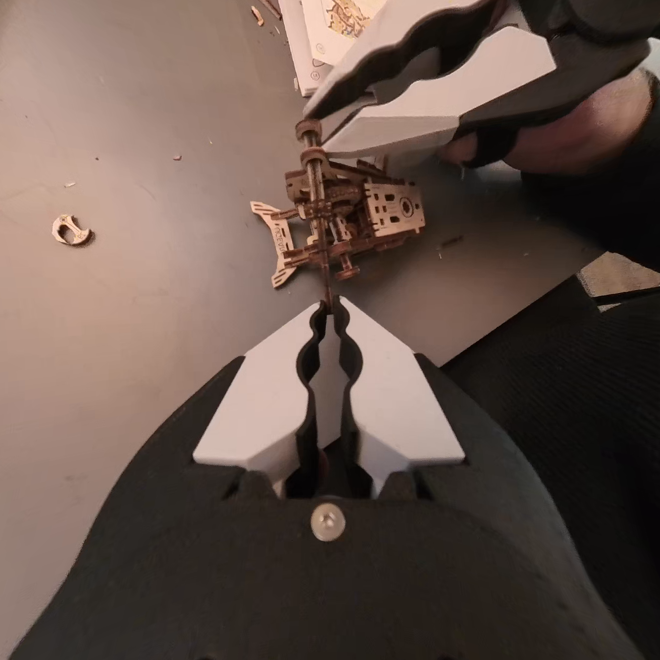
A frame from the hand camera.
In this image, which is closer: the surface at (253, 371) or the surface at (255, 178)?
the surface at (253, 371)
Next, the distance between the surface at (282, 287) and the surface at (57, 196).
0.140 m
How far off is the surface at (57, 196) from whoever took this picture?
0.163 m
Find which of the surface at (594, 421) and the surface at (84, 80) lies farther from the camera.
the surface at (84, 80)
